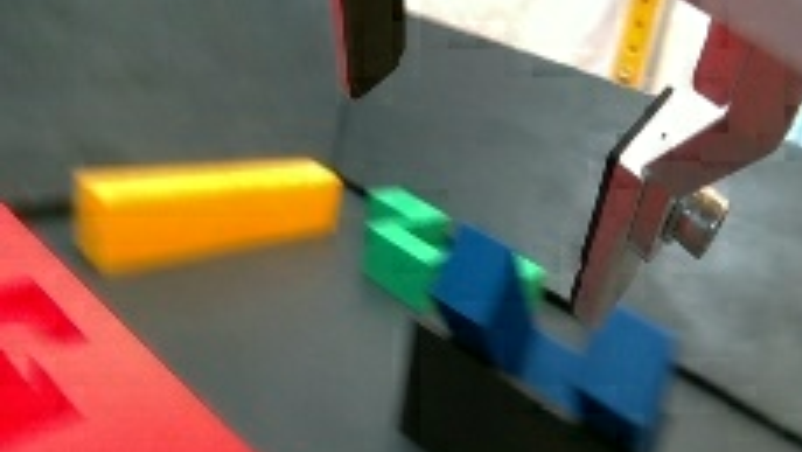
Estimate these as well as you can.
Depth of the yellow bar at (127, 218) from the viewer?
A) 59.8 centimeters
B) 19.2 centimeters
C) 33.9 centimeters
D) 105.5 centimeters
C
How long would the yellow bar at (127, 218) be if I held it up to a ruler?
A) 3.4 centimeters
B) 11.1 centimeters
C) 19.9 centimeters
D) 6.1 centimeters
C
